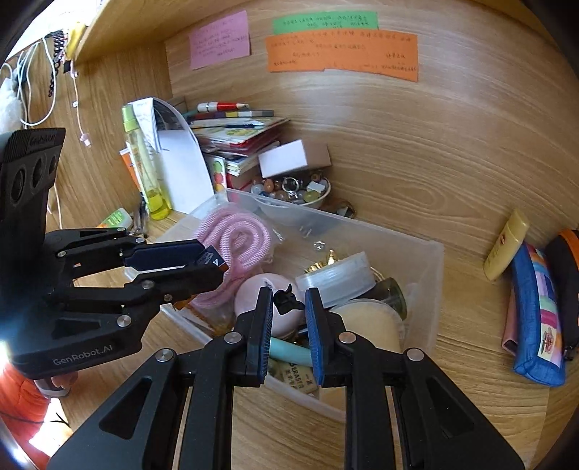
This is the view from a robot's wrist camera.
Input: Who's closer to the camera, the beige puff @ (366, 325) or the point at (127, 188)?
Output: the beige puff @ (366, 325)
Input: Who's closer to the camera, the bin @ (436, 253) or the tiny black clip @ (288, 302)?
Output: the tiny black clip
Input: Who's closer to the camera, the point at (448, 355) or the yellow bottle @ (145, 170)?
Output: the point at (448, 355)
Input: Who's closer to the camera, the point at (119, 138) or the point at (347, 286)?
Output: the point at (347, 286)
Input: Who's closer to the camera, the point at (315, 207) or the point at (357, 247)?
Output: the point at (357, 247)
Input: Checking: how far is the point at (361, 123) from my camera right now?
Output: ~0.250 meters
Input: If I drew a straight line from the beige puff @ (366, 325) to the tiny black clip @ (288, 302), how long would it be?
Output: ~0.052 meters
